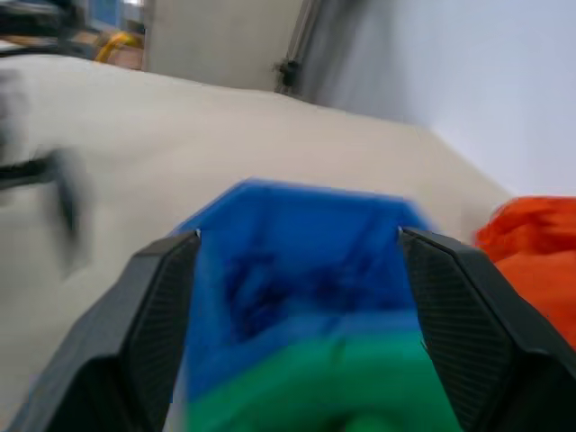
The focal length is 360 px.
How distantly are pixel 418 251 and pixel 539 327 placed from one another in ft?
0.110

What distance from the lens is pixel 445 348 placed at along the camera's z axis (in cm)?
7.6

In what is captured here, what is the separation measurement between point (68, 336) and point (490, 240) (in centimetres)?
47.2

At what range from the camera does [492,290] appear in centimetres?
6.6

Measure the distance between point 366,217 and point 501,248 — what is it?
0.246m

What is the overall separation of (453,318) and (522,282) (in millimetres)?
308

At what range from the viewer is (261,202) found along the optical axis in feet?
0.758

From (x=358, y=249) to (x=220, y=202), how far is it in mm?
121

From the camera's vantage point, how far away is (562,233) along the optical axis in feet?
1.166

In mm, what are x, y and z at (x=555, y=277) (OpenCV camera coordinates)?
(234, 53, 300)

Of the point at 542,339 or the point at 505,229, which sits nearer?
the point at 542,339

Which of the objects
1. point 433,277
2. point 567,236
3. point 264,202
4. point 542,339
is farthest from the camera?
point 567,236

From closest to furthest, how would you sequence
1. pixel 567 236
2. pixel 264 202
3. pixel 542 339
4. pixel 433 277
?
pixel 542 339 → pixel 433 277 → pixel 264 202 → pixel 567 236

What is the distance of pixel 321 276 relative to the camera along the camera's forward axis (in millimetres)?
275

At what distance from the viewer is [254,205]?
229 mm

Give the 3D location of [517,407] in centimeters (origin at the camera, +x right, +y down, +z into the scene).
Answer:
(4.0, 3.3, 6.0)

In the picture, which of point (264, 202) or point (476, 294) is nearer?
point (476, 294)

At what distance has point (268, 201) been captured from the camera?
23.4 centimetres

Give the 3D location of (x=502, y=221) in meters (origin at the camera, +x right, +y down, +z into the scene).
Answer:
(0.263, 0.008, 0.422)

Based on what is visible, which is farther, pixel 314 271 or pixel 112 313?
pixel 314 271

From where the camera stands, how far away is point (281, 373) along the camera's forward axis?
0.132m

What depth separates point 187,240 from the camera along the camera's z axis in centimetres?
8.9
